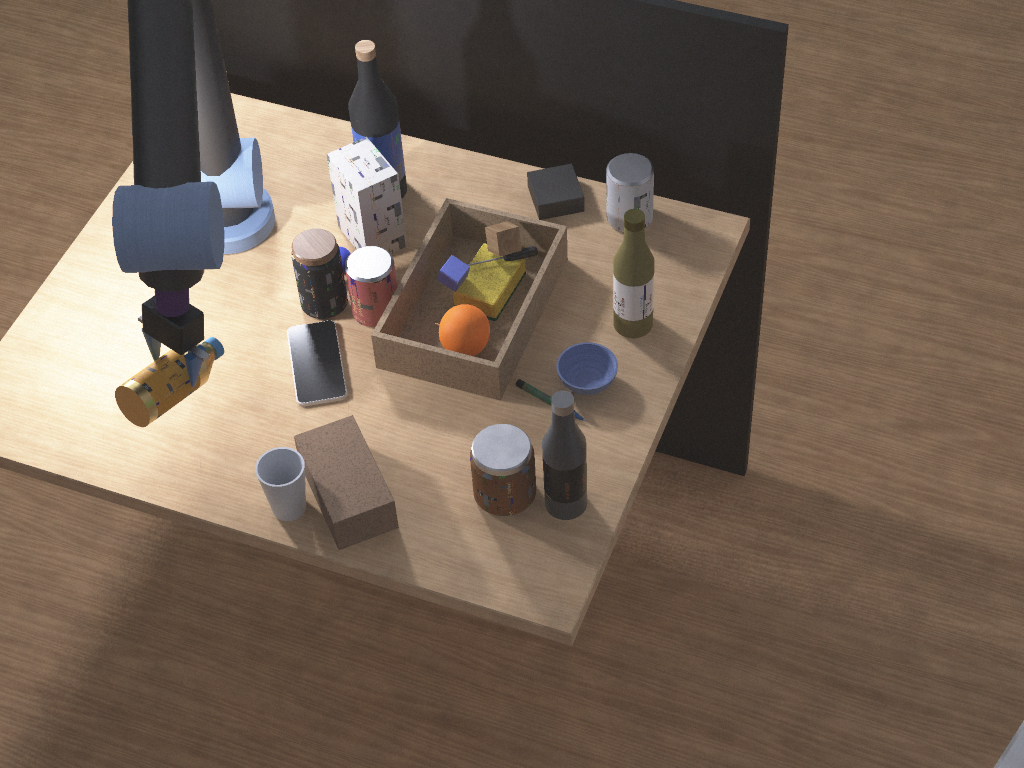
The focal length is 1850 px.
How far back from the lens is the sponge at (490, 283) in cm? 282 cm
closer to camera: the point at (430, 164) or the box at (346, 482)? the box at (346, 482)
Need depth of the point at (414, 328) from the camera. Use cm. 282 cm
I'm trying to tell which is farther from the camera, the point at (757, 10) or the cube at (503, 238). the point at (757, 10)
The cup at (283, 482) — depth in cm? 261 cm
